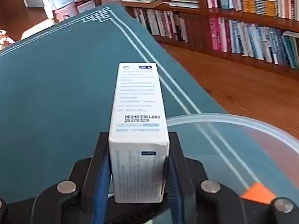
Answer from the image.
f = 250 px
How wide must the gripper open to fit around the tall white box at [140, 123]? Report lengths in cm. My estimate is 2.5 cm.
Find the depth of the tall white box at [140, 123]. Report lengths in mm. Around 111 mm.
